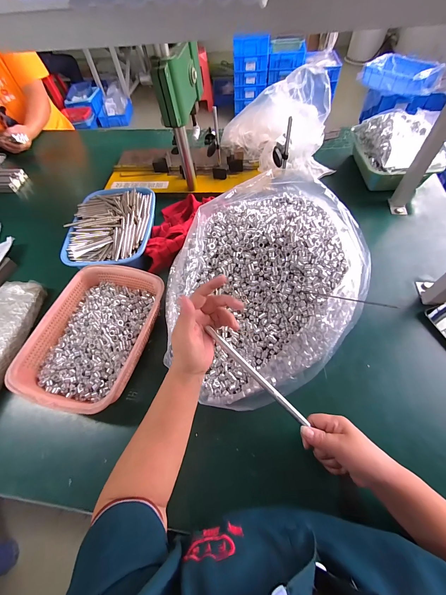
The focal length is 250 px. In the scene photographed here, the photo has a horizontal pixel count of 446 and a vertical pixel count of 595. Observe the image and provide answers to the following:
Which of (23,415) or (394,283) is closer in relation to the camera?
(23,415)

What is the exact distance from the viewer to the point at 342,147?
840 mm

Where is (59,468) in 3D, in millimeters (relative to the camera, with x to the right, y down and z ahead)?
(-275, 288, 420)

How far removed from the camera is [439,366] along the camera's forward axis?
47.0cm

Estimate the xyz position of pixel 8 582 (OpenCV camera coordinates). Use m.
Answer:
(-0.714, 0.952, 0.835)

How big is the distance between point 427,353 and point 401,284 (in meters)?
0.158

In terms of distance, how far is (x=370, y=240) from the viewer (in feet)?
2.091

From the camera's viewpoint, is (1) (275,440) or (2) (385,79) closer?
(1) (275,440)

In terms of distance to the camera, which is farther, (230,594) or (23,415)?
(23,415)

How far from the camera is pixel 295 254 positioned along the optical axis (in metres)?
0.490

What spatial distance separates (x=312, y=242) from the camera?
0.497m

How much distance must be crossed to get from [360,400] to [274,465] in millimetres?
196

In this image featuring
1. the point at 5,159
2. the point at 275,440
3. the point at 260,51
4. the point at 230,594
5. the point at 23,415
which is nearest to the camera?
the point at 230,594

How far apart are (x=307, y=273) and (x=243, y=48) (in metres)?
2.275

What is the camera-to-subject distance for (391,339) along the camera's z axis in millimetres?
502

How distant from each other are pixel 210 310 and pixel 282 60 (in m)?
2.479

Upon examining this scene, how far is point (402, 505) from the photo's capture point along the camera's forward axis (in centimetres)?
31.8

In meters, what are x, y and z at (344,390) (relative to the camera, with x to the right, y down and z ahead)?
(0.227, 0.174, 0.468)

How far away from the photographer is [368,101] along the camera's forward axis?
1710 millimetres

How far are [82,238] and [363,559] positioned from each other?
73.4 cm

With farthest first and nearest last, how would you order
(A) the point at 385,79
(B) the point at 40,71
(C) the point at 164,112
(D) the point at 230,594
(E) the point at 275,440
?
(A) the point at 385,79
(B) the point at 40,71
(C) the point at 164,112
(E) the point at 275,440
(D) the point at 230,594

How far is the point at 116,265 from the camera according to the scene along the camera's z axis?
0.562m

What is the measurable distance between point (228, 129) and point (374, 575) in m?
0.987
